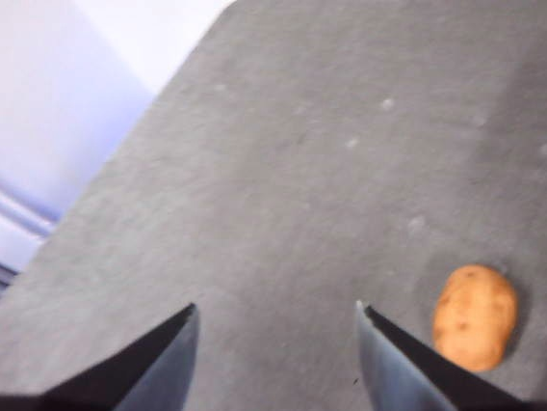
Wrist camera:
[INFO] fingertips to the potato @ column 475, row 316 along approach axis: 18.5 cm.
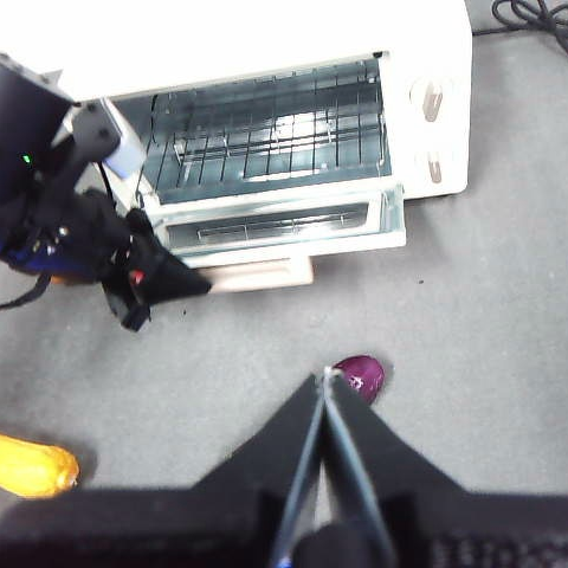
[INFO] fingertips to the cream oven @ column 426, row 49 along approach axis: 34.1 cm.
